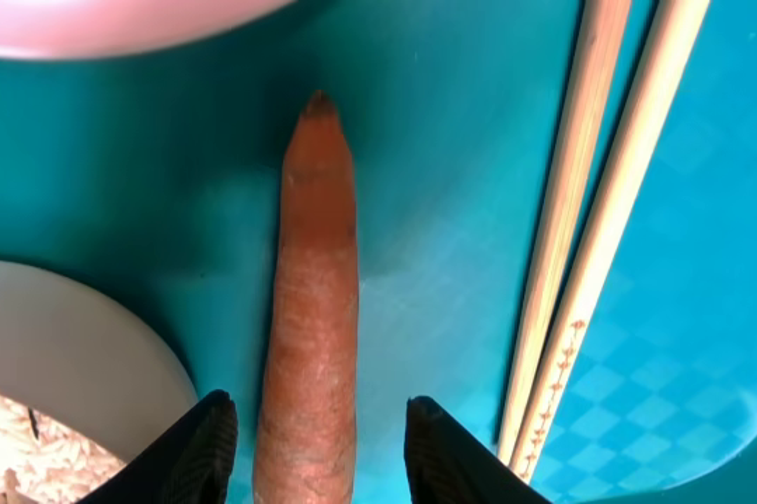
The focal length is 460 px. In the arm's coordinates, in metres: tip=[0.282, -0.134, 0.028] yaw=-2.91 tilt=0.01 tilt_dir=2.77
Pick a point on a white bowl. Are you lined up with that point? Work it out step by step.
White bowl: at (10, 28)
Where the gripper would land: (317, 374)
Offset right in the image ≈ -0.051 m
Offset up in the image ≈ 0.072 m
Image right, in the arm's axes = (cos(yaw), sin(yaw)) = (cos(-2.91), sin(-2.91)) = (-0.973, -0.230)
Image up, in the arm's axes = (-sin(yaw), cos(yaw)) = (0.230, -0.973)
Move = offset right × image right + offset up × image up = -0.051 × (-0.973, -0.230) + 0.072 × (0.230, -0.973) = (0.066, -0.058) m
New position = tip + move = (0.282, -0.134) + (0.066, -0.058) = (0.348, -0.192) m
Length of the move = √(0.066² + (-0.058)²) = 0.088 m
Lined up (within 0.02 m)? 0.088 ≥ 0.02, so no
